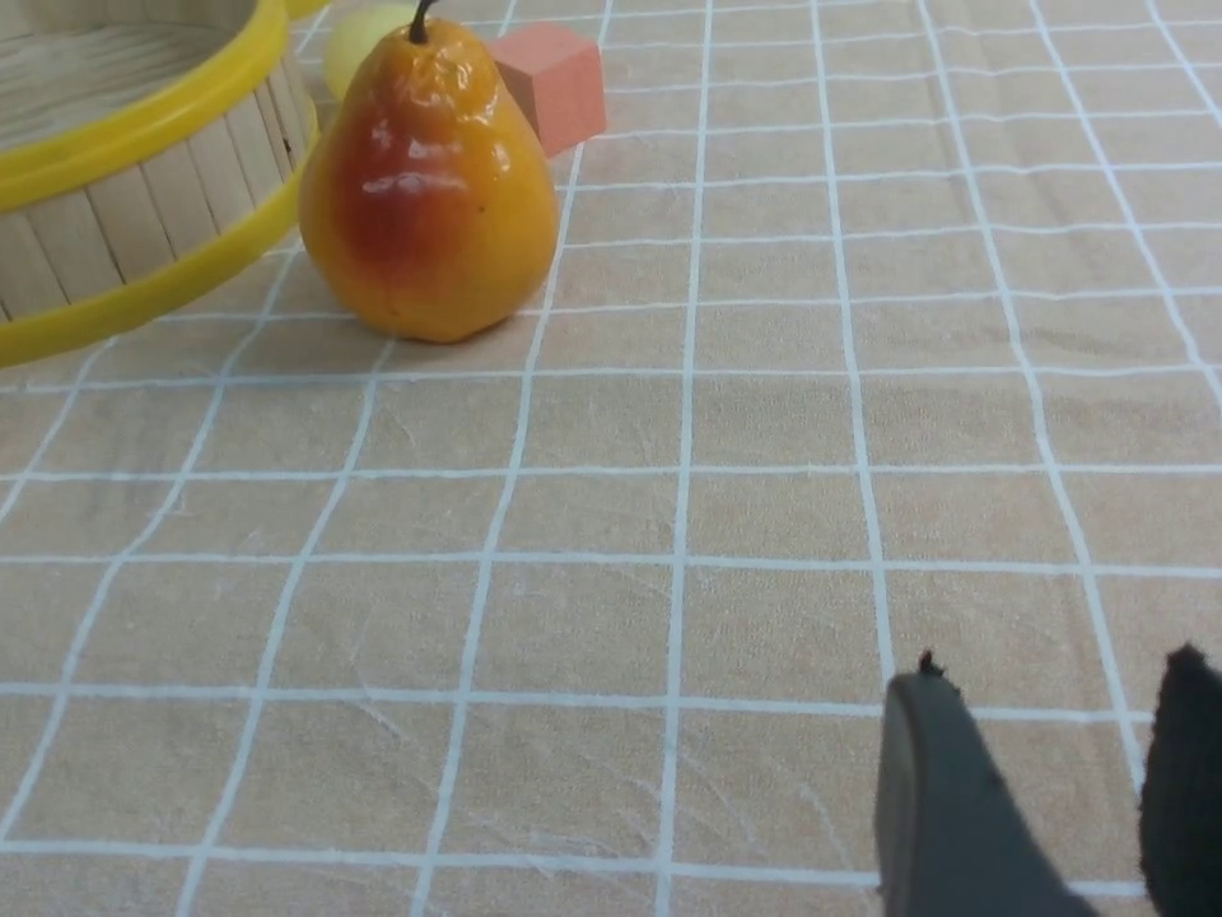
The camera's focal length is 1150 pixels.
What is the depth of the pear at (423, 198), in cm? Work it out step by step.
Real span ≈ 8.2 cm
Edges: (354, 74), (494, 324)
Span in pixels = √((494 − 354)² + (324 − 74)²) = 287 px
Depth = focal length × real span / span in pixels = 1150 × 8.2 / 287 = 32.9 cm
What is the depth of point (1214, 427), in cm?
30.6
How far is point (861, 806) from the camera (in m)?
0.23
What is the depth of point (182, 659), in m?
0.28
